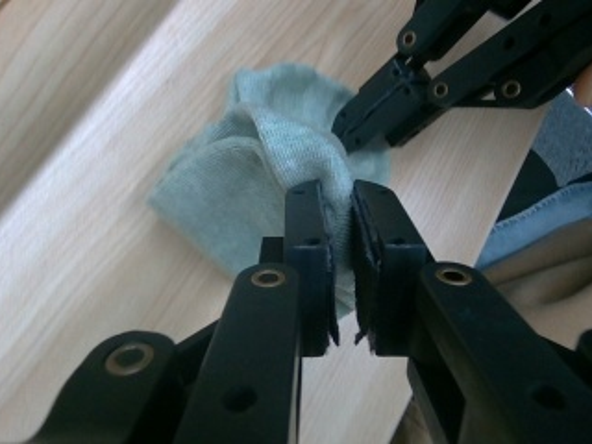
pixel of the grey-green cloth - (x=241, y=180)
